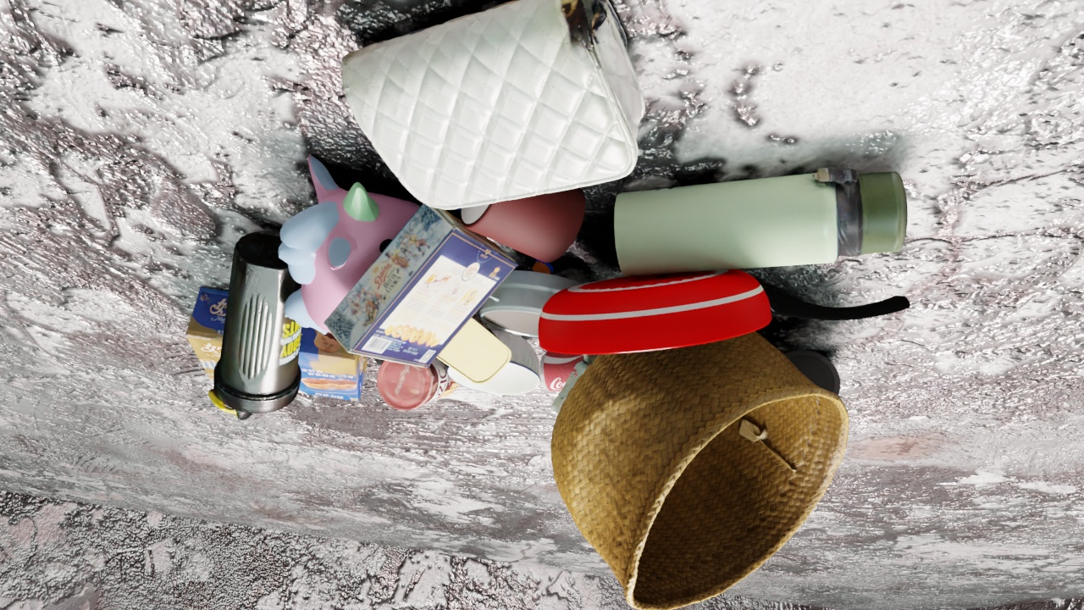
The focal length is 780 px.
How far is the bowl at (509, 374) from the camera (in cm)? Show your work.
Edges: (446, 370), (540, 369)
True size across the view ≈ 11.8 cm
Size in pixels = sqrt((540 - 446)^2 + (370 - 369)^2) = 94 px
Distance from the camera = focal length * true size / size in pixels = 780 * 11.8 / 94 = 97.9 cm
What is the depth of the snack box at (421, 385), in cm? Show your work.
Edges: (376, 386), (457, 385)
True size across the view ≈ 10.3 cm
Size in pixels = sqrt((457 - 376)^2 + (386 - 385)^2) = 81 px
Distance from the camera = focal length * true size / size in pixels = 780 * 10.3 / 81 = 99.2 cm
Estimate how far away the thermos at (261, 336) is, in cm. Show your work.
Edges: (276, 234), (245, 418)
True size across the view ≈ 20.5 cm
Size in pixels = sqrt((276 - 245)^2 + (418 - 234)^2) = 187 px
Distance from the camera = focal length * true size / size in pixels = 780 * 20.5 / 187 = 85.5 cm
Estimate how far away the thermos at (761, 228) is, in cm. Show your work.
Edges: (613, 232), (906, 210)
True size across the view ≈ 24.8 cm
Size in pixels = sqrt((906 - 613)^2 + (232 - 210)^2) = 294 px
Distance from the camera = focal length * true size / size in pixels = 780 * 24.8 / 294 = 65.8 cm
